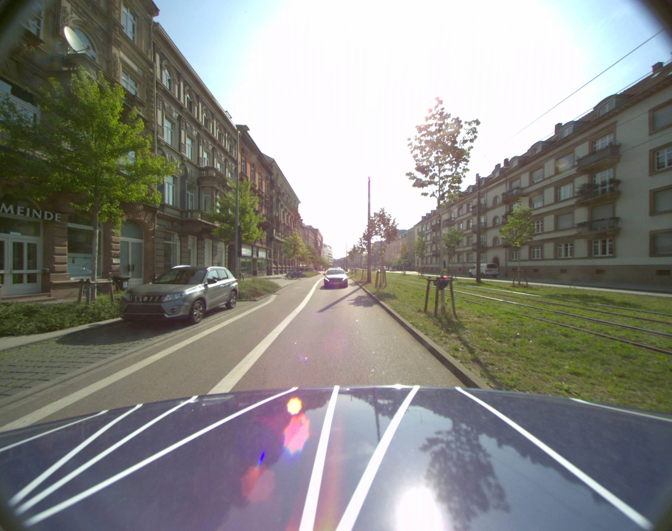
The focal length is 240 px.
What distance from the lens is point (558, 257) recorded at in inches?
1040

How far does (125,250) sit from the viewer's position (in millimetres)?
13084

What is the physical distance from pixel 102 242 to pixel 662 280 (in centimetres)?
3661

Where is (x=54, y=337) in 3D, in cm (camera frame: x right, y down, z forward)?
(-645, 157, 538)

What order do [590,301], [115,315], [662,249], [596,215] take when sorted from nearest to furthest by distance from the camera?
[115,315], [590,301], [662,249], [596,215]

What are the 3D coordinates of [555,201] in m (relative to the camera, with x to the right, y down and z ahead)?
(24.58, -7.51, 26.63)

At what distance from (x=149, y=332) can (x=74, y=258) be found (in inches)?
330

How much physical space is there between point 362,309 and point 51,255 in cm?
1259

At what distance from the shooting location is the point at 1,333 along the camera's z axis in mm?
5025

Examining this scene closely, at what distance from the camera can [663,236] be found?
17.8 meters

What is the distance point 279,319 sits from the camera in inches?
307

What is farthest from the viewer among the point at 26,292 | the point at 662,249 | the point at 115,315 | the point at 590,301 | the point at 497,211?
the point at 497,211

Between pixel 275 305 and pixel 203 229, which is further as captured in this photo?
pixel 203 229

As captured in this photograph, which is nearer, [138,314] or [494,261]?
[138,314]

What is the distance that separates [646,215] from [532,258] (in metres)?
11.7

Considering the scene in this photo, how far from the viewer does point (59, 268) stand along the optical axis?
9.73 m

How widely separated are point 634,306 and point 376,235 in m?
12.2

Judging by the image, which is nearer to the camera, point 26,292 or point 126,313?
point 126,313

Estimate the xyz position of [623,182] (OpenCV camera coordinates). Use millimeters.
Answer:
(24386, -7323, 20113)

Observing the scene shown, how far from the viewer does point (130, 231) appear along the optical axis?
44.0 feet

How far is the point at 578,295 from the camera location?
12530mm

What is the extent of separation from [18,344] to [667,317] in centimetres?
1744

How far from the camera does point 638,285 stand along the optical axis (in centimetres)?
1863
